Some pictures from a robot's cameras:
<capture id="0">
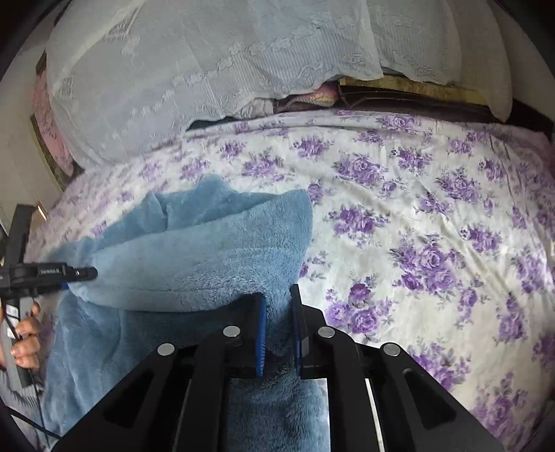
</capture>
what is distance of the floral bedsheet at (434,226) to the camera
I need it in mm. 181 mm
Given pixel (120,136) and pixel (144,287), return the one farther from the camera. pixel (120,136)
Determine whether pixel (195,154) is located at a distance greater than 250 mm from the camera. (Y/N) Y
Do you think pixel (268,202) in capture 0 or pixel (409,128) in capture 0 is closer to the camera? pixel (268,202) in capture 0
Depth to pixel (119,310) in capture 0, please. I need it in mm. 144 mm
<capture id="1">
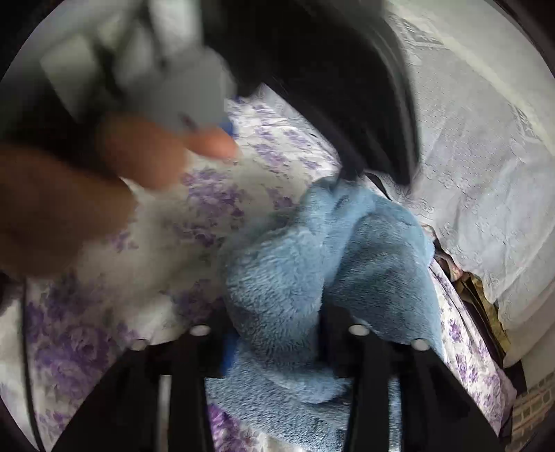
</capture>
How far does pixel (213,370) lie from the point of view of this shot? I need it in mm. 66 mm
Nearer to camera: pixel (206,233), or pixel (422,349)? pixel (422,349)
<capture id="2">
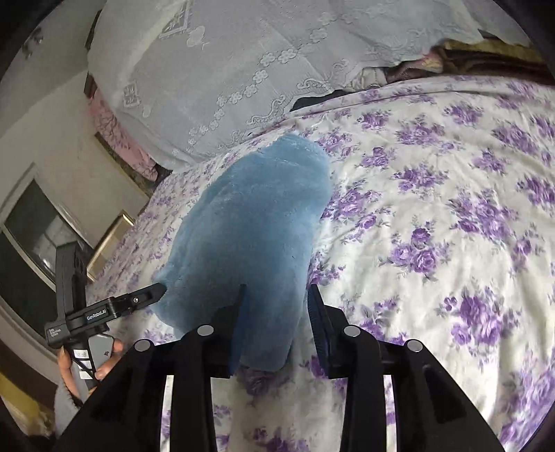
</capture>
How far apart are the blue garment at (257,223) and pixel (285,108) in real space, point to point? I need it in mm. 543 mm
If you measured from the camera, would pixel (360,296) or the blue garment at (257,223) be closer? pixel (360,296)
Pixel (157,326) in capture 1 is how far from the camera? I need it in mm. 103 mm
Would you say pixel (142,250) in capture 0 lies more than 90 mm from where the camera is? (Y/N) Y
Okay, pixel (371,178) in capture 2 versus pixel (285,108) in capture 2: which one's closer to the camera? pixel (371,178) in capture 2
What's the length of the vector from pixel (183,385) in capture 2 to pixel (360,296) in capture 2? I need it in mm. 139 mm
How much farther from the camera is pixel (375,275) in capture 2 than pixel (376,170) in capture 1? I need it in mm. 63 mm
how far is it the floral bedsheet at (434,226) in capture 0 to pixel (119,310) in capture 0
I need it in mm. 317 mm
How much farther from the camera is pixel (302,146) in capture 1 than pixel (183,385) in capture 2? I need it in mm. 397 mm
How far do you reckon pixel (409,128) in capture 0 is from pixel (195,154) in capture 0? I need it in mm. 430 mm
